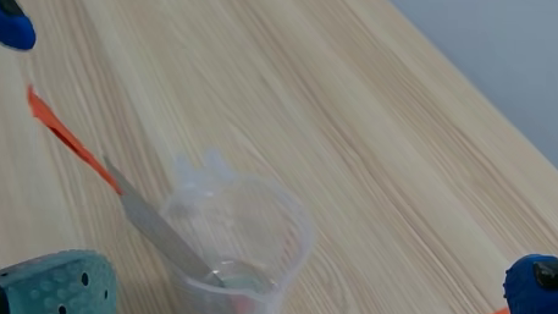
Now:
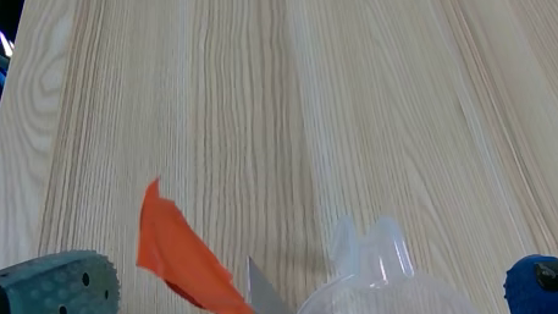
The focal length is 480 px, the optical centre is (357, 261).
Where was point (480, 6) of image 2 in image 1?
[263, 2]
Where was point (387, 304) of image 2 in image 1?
[241, 226]
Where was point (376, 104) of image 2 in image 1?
[196, 91]
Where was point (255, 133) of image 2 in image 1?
[100, 132]
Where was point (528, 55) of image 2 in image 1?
[310, 31]
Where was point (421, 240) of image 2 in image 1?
[256, 177]
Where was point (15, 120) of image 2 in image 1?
out of view
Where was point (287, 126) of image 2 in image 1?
[126, 122]
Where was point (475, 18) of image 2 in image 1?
[261, 12]
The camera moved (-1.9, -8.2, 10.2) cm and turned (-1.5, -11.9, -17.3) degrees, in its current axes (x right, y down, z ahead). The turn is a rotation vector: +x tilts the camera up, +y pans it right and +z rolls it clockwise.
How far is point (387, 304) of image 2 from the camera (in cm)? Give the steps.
In image 1: (241, 226)
Lens distortion: small
Without the rotation = (241, 226) rotated by (1.5, 11.9, 17.3) degrees = (358, 197)
Shift in y = 197 − 304 = -107 px
Pixels from centre = 197 − 261 = -64 px
Depth = (focal length × move down − pixels from centre × move ahead) ÷ shift = (480 × (-8.2) − (-64) × 10.2) ÷ (-107) = (-3936 − (-652.8)) ÷ (-107) = -3283.2 ÷ (-107) = 30.7 cm
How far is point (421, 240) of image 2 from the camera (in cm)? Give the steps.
In image 1: (256, 177)
Lens distortion: small
Without the rotation = (256, 177) rotated by (1.5, 11.9, 17.3) degrees = (386, 154)
Shift in y = 154 − 240 = -86 px
Pixels from centre = 154 − 261 = -107 px
Depth = (focal length × move down − pixels from centre × move ahead) ÷ shift = (480 × (-8.2) − (-107) × 10.2) ÷ (-86) = (-3936 − (-1091.4)) ÷ (-86) = -2844.6 ÷ (-86) = 33.1 cm
